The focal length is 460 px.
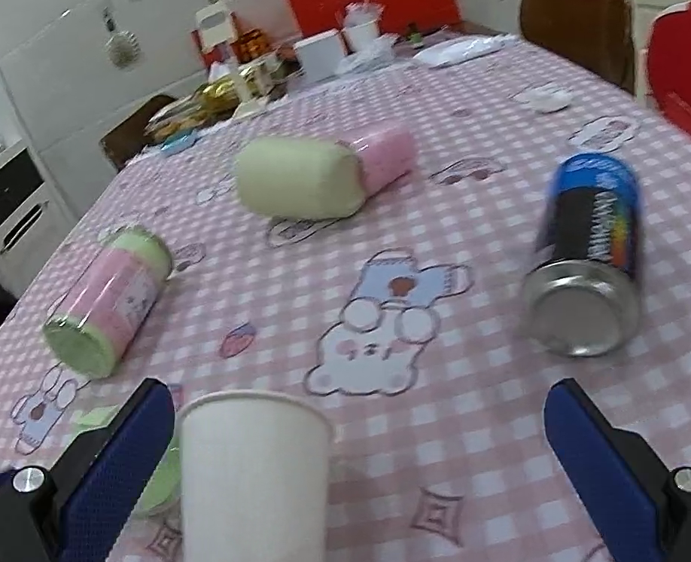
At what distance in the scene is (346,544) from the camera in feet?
0.61

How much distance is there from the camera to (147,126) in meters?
0.92

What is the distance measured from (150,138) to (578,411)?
1.08m

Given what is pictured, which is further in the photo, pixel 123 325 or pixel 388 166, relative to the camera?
pixel 388 166

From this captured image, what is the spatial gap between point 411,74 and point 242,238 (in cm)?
45.8

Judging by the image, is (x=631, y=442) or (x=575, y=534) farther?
(x=575, y=534)

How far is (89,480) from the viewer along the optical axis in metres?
0.07

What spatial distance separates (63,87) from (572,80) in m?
1.48

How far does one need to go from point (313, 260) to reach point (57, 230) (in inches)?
58.63

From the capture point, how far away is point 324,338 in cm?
29.8

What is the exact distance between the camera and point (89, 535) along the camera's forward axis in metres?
0.07

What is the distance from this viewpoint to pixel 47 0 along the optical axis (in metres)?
1.05

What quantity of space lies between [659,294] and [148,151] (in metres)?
0.92

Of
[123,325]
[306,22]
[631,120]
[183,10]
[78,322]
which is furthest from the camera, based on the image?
[183,10]

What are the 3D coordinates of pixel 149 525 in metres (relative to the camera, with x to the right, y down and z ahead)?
(-0.110, 0.138, 0.219)

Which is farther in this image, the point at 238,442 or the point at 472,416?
the point at 472,416

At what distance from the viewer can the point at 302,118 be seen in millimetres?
702

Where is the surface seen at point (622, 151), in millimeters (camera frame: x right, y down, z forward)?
(246, -113, 350)

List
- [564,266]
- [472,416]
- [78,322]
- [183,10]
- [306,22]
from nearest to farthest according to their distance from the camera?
1. [564,266]
2. [472,416]
3. [78,322]
4. [306,22]
5. [183,10]

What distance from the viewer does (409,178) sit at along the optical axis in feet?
1.41

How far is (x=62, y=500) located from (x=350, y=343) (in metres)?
0.23

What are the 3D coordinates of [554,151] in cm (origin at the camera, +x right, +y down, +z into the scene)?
(19.3, -11.8, 38.7)

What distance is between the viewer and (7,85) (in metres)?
1.21
